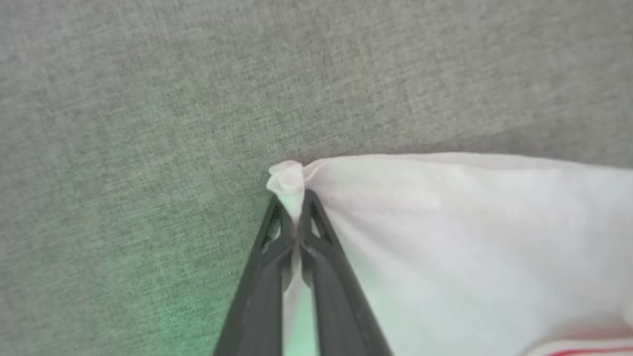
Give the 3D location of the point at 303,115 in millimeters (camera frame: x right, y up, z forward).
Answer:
(-4, 21, 97)

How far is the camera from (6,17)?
8.5 cm

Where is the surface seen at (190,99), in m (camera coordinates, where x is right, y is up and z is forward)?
(-0.041, 0.026, 0.094)

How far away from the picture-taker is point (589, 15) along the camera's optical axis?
9.9 centimetres

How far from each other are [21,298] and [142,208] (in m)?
0.060

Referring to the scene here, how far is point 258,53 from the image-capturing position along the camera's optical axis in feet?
0.304

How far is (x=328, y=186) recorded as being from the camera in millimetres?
95

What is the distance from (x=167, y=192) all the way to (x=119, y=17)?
0.194 feet

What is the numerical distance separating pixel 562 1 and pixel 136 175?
0.508 ft

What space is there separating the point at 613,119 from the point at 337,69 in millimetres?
99

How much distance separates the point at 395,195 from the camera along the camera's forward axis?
9.6 cm

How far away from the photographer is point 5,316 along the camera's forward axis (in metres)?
0.104

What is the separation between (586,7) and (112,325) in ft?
0.656

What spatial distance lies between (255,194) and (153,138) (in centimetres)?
3.9

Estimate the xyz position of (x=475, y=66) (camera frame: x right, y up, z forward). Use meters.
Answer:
(0.052, 0.037, 0.098)

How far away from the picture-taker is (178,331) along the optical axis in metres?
0.109

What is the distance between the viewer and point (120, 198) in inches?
3.86

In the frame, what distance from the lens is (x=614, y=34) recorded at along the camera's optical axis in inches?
3.95
